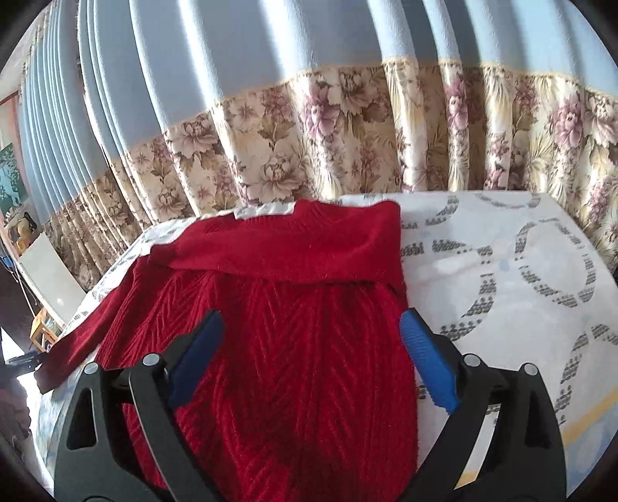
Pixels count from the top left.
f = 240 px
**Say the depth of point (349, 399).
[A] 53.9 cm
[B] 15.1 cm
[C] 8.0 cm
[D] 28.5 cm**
B

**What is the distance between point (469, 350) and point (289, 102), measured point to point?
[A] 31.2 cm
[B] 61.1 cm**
B

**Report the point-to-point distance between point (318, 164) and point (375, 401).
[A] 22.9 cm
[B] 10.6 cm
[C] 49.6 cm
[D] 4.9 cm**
C

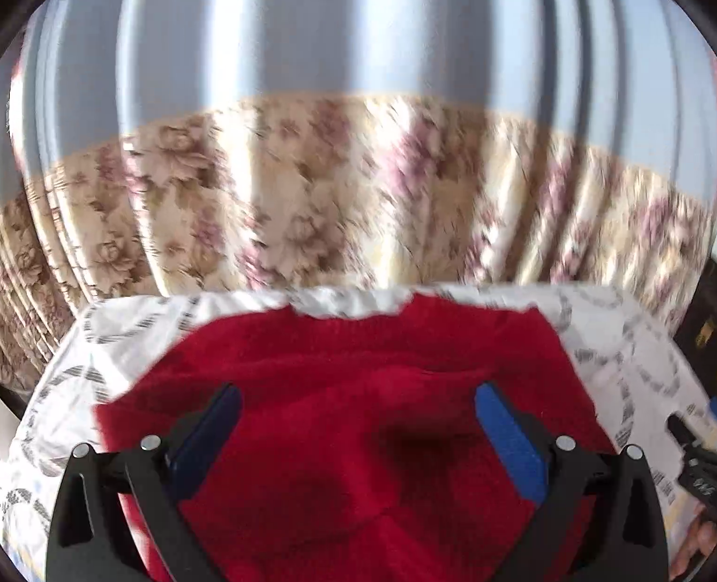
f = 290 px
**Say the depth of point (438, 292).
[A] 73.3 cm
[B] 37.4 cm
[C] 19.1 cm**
B

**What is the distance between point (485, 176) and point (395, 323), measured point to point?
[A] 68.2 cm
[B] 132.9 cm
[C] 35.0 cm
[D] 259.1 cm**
C

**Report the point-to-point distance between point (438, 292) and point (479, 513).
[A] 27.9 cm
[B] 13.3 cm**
A

